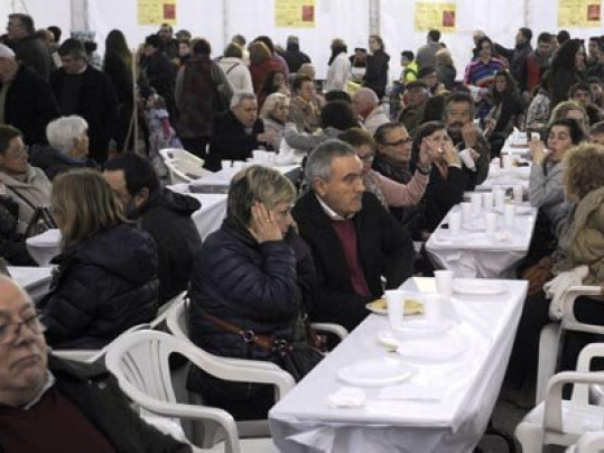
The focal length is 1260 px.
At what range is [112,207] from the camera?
4401 millimetres

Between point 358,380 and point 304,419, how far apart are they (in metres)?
0.27

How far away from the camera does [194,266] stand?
169 inches

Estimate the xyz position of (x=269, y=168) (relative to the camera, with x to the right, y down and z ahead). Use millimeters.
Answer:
(-113, -201, 4409)

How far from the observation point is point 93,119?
1030 cm

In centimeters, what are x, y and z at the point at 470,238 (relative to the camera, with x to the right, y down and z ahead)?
(82, 6, 615)

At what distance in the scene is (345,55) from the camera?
16.9 meters

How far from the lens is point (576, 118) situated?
8505mm

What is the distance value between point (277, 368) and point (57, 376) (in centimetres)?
117

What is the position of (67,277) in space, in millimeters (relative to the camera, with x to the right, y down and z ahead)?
(-788, 172, 4302)

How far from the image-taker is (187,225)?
510 cm

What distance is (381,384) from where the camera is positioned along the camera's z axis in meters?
3.46

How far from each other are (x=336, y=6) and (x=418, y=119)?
348 inches

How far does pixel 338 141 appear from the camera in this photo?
520 cm

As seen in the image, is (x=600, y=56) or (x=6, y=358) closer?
(x=6, y=358)

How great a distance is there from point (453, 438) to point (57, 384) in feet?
3.39

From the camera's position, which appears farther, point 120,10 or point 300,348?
point 120,10

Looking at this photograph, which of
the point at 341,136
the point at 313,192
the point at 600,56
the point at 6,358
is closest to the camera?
the point at 6,358

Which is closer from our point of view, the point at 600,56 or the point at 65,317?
the point at 65,317

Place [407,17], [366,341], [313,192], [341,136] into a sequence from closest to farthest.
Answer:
[366,341] → [313,192] → [341,136] → [407,17]

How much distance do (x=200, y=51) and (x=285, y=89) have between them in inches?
34.4

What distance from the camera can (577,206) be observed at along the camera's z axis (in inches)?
222

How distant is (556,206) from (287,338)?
10.1 ft
